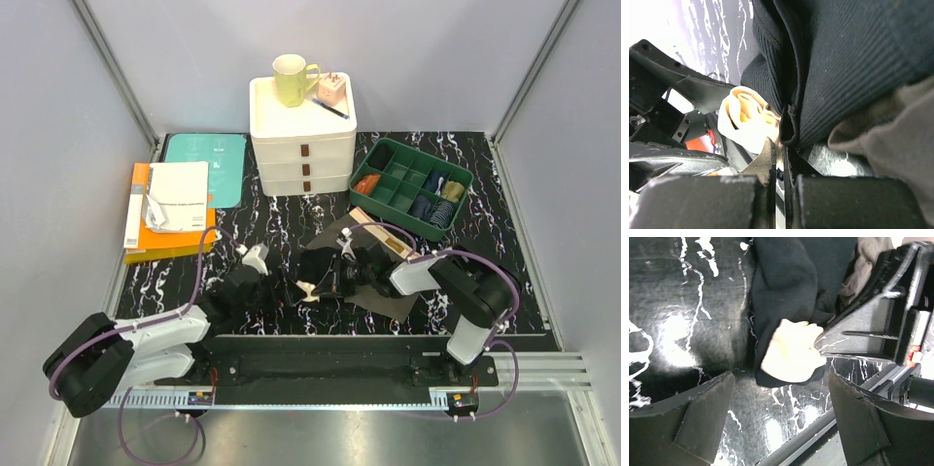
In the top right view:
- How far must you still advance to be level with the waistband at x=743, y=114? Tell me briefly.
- Roughly 1.1 cm ahead of the tips.
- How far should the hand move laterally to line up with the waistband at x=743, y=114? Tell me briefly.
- Close to 2.9 cm to the left.
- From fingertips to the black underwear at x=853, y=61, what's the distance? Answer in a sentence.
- I'd put it at 9.3 cm.
